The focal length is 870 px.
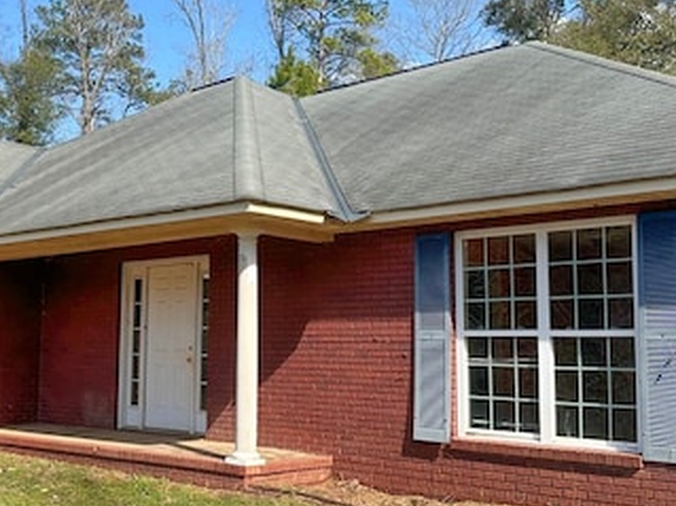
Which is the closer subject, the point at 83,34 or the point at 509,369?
the point at 509,369

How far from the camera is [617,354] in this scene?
7603 mm

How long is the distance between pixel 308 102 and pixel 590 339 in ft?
22.1

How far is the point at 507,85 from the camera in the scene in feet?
34.5

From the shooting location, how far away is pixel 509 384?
8121 mm

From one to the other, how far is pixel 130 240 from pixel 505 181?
4360mm

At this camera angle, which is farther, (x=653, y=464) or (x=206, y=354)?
(x=206, y=354)

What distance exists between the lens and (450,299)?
325 inches

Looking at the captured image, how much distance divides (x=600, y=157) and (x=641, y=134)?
49 cm

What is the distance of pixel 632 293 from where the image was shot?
757 cm

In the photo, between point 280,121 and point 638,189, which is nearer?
point 638,189

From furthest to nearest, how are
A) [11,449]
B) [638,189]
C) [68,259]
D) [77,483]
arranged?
[68,259], [11,449], [77,483], [638,189]

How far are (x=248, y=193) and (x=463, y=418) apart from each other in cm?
289

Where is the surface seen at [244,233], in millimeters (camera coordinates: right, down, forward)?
(-925, -188, 8476)

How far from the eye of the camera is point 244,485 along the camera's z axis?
817 centimetres

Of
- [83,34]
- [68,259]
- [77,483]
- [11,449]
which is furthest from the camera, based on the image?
[83,34]

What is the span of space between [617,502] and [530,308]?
5.73 feet

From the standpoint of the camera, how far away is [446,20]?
103 feet

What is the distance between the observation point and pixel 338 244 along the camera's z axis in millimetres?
9169

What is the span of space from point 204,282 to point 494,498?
4.58 meters

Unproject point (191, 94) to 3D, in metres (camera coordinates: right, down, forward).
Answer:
(-2.34, -2.55, 13.66)

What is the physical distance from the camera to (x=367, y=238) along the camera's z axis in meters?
8.93

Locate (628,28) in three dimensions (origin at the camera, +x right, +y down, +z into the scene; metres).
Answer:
(9.65, -7.58, 30.73)
